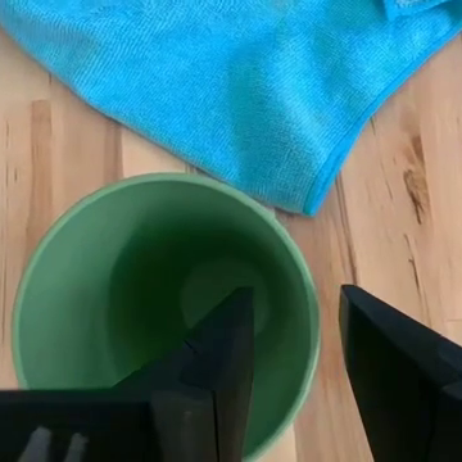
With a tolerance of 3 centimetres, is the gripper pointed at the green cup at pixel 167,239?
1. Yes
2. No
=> 2
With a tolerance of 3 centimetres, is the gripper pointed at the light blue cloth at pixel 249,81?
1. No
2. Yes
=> 1
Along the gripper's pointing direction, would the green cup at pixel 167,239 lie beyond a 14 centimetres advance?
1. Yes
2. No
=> 2
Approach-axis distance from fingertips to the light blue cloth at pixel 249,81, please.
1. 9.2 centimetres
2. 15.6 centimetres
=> 2
